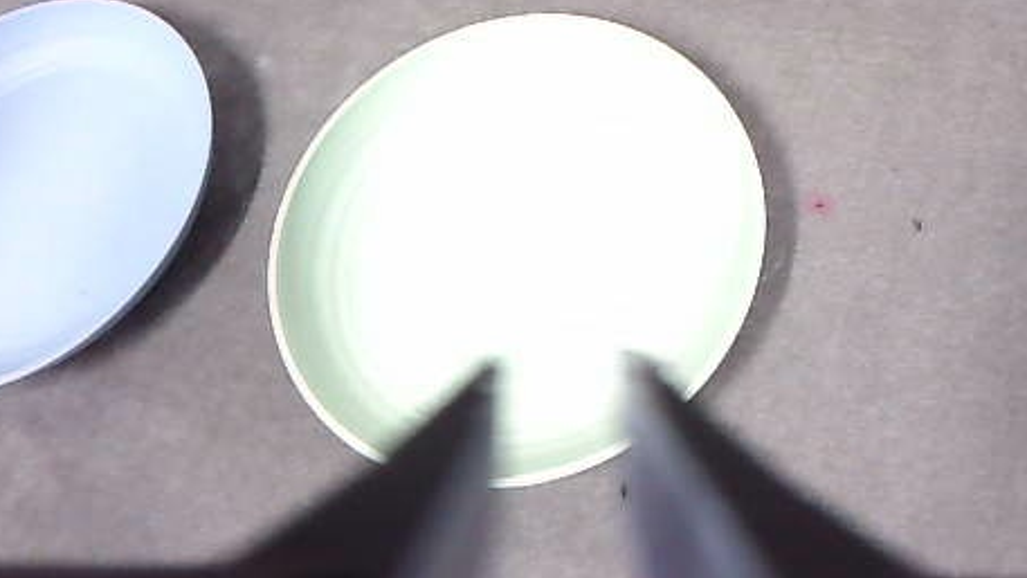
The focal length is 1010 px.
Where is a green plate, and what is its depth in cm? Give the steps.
Position in the image: (513, 210)
Endpoints: (283, 194), (751, 296)
Apparent span = sqrt((751 - 283)^2 + (296 - 194)^2) = 479 px
Real span ≈ 20.0 cm
Depth = focal length * real span / apparent span = 1010 * 20.0 / 479 = 42.2 cm
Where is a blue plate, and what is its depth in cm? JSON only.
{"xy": [23, 201], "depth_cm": 48.1}
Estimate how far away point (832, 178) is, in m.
0.402
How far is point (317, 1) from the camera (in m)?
0.503
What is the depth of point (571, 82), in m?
0.447
